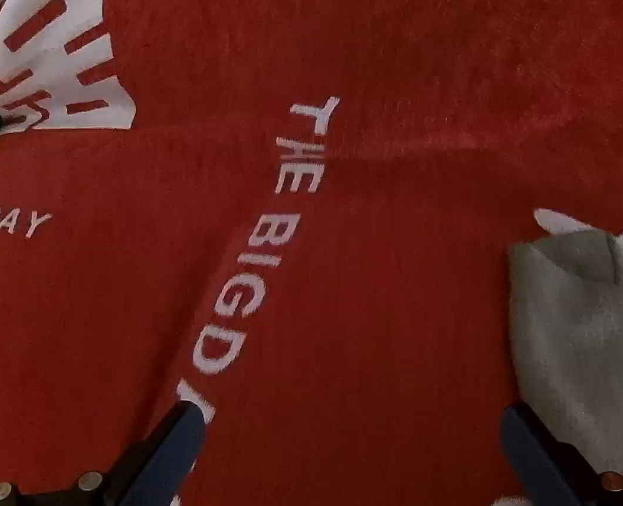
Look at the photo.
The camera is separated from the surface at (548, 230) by 191 mm.
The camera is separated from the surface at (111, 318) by 196 mm.
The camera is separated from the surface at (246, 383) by 174 mm.
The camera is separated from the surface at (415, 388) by 159 mm.
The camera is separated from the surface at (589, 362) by 137 mm.
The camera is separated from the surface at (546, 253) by 182 mm.
